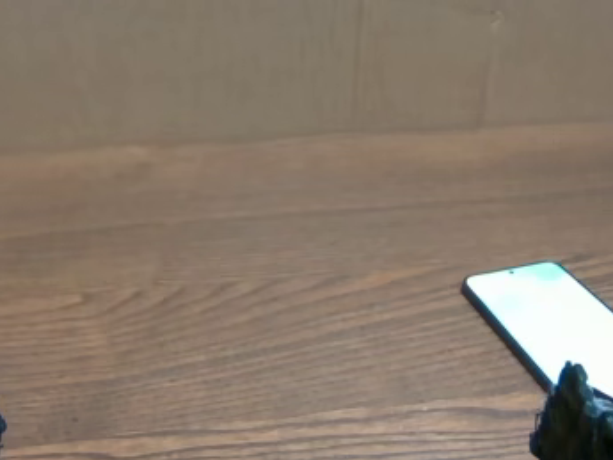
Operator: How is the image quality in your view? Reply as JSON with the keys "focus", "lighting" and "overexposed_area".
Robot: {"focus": "slightly soft", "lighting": "fairly even", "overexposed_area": "phone screen"}
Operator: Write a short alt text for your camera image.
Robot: A phone with a lit screen on a wooden surface, partly cut off at the right edge.
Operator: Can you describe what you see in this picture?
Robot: A smartphone with a bright, pale screen lies on a brown wood-grain surface in front of a plain brown cardboard-like backdrop, with a dark gripper tip at the lower right.
Operator: Okay, how far behind the phone at pixel (x=599, y=348) does the brown cardboard wall at pixel (x=240, y=6) sit?
Robot: 0.210 metres
Operator: What distance separates the spot at (x=443, y=173) from the spot at (x=169, y=361)?
Robot: 0.327 metres
